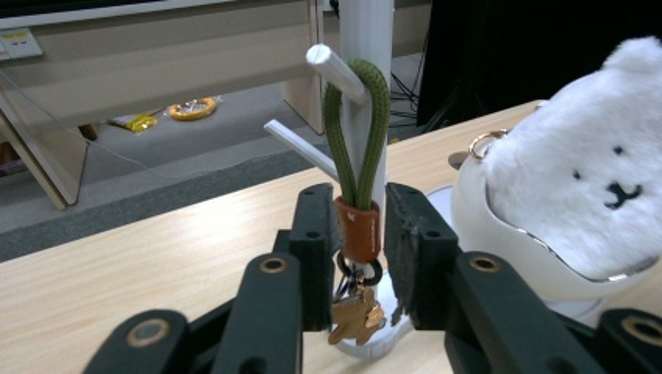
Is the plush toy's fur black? No, it's white.
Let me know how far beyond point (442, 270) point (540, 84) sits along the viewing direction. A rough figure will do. 104 cm.
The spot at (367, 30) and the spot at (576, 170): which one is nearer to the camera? The spot at (367, 30).
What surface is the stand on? A light wooden tabletop.
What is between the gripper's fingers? The brown band of a keychain with a green cord loop is between the fingers.
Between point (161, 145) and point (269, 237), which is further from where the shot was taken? Point (161, 145).
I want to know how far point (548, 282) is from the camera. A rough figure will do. 21 cm.
